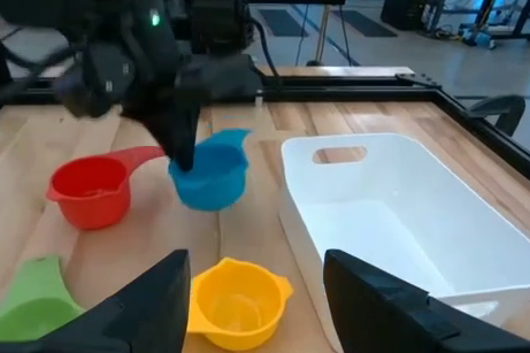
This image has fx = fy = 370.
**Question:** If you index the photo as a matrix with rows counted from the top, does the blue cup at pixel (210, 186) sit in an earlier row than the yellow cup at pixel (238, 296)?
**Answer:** yes

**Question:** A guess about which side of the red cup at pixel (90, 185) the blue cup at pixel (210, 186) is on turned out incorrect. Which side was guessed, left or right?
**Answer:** left

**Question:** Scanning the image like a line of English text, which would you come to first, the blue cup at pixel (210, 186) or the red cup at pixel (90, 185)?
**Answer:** the red cup

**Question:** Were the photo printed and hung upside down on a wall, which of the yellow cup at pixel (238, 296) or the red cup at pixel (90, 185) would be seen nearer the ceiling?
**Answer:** the yellow cup

